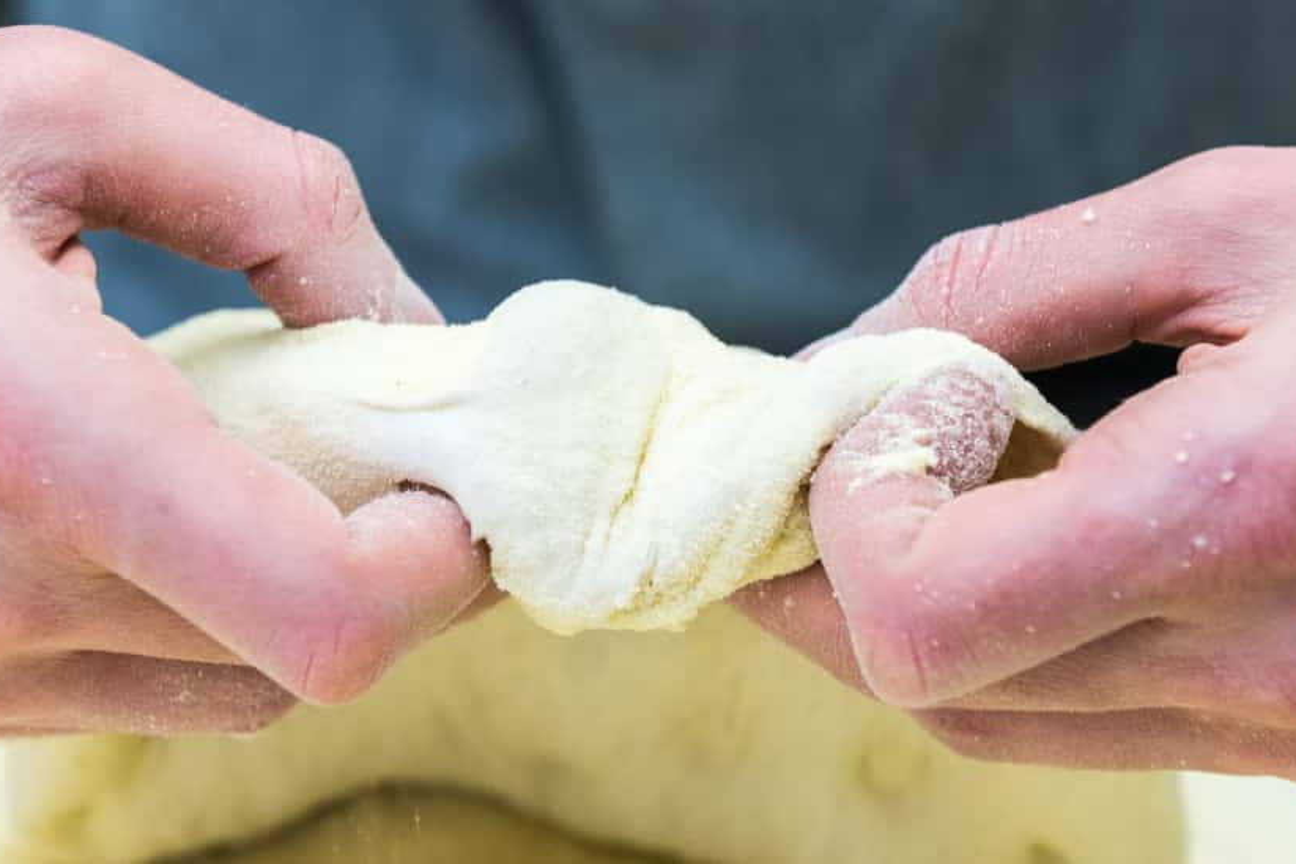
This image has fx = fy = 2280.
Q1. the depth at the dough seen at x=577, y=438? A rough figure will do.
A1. 38 centimetres

